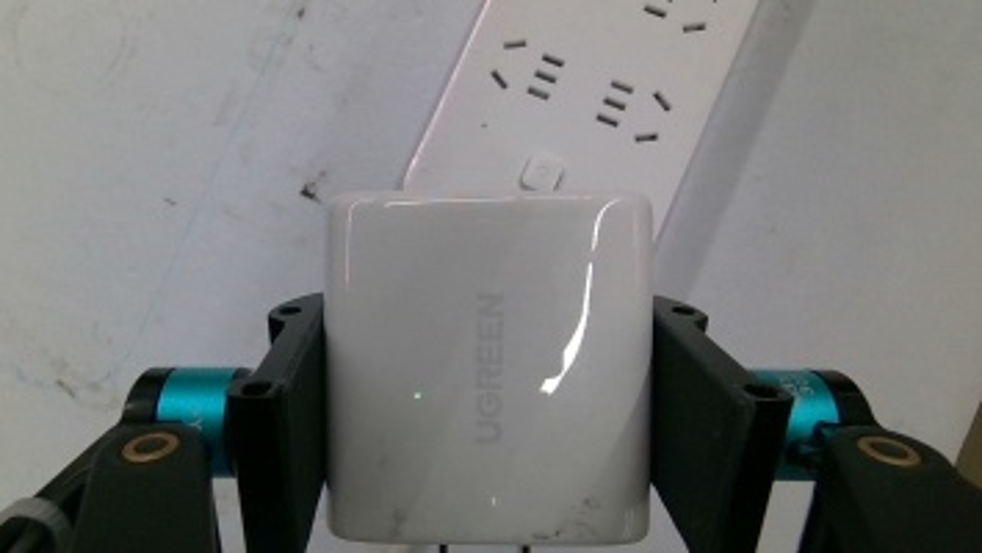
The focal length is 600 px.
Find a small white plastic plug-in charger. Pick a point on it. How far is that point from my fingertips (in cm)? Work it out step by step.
Where the fingertips would meet: at (480, 366), depth ~ 11.2 cm
Small white plastic plug-in charger: at (488, 294), depth ~ 9.1 cm
Forward = object depth - fingertip depth = 9.1 - 11.2 = -2.1 cm
Right of the fingertips ~ -0.1 cm
Down from the fingertips ~ -1.2 cm
Total distance = sqrt(forward**2 + right**2 + down**2) = sqrt((-2.1)**2 + (-0.1)**2 + (-1.2)**2) = 2.4 cm
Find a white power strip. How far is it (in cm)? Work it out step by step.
Location: (587, 78)
Edges: (455, 72), (706, 117)
Span in pixels = sqrt((706 - 455)**2 + (117 - 72)**2) = 255 px
Actual span ~ 8.7 cm
Depth = focal length * actual span / span in pixels = 600 * 8.7 / 255 = 20.5 cm
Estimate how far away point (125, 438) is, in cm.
7.3
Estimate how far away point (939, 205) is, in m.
0.222
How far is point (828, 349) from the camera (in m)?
0.218
